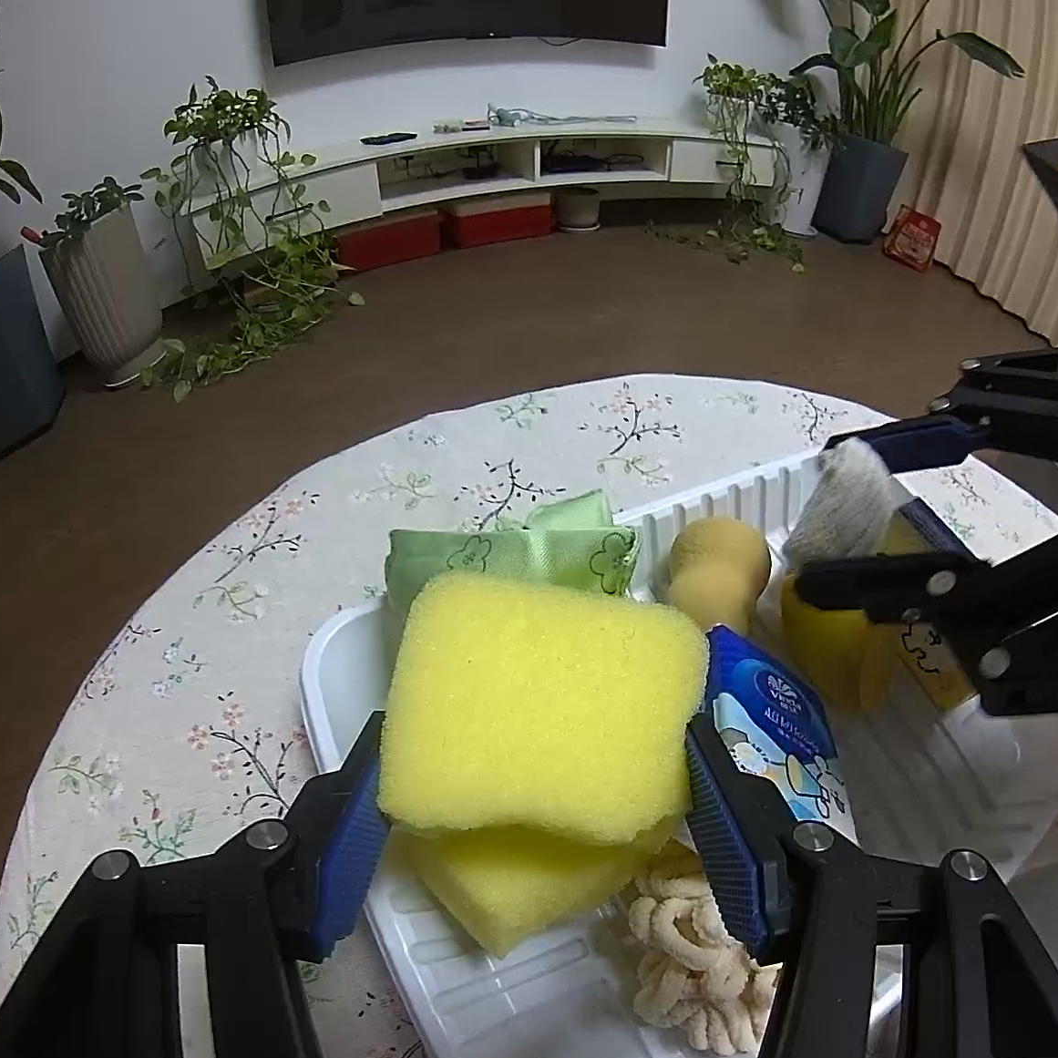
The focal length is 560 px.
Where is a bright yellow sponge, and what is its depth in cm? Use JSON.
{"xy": [539, 705], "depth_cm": 10.5}
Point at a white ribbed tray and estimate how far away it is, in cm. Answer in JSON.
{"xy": [953, 791], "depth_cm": 16.8}
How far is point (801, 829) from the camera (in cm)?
7.2
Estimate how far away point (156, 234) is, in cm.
109.6
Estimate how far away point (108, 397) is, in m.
1.186
